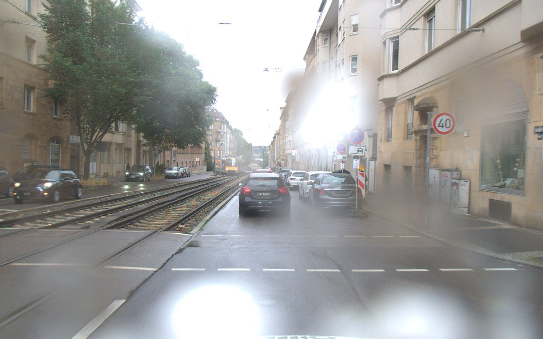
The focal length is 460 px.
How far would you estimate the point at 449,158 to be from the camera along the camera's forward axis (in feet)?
53.2

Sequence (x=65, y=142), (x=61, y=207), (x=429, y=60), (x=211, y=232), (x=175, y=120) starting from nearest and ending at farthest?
(x=211, y=232), (x=61, y=207), (x=429, y=60), (x=65, y=142), (x=175, y=120)

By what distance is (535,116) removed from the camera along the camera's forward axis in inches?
438

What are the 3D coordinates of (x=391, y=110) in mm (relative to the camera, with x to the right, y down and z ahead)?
(6272, -2907, 24704)

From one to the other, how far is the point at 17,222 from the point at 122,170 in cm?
4144

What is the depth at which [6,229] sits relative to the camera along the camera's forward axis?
10562mm

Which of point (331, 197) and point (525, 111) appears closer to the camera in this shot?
point (525, 111)

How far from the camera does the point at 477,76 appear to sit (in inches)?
564

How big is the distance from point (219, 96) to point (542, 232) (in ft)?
154

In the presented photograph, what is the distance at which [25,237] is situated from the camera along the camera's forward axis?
9.55 metres

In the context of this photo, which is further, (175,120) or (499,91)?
(175,120)

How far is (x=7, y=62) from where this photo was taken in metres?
28.8

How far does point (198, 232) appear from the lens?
1124cm

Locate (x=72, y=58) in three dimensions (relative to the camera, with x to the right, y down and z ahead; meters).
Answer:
(-12.70, -6.43, 28.56)

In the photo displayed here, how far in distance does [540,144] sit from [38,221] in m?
13.9

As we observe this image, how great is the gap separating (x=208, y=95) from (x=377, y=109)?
90.6 ft

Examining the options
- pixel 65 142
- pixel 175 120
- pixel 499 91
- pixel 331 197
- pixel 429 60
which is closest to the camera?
pixel 499 91

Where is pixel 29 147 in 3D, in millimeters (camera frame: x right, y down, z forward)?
(-17589, -1336, 32623)

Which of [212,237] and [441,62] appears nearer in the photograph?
[212,237]

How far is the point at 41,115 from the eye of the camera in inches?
1317

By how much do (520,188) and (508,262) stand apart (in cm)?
504

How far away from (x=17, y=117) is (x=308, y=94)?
132 feet

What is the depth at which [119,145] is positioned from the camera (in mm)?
51272
